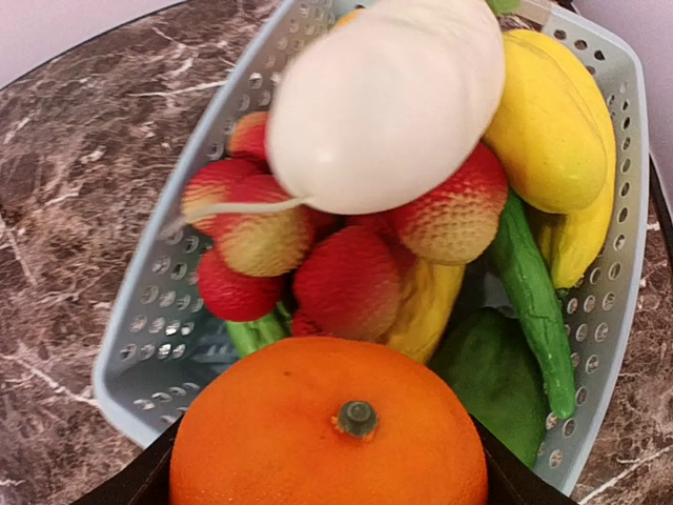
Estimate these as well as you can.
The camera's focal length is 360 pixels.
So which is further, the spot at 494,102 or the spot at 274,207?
The spot at 274,207.
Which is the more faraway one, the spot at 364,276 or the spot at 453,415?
The spot at 364,276.
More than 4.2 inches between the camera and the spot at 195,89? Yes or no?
Yes.
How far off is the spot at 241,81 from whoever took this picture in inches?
6.3 inches.
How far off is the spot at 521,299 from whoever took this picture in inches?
5.7 inches.
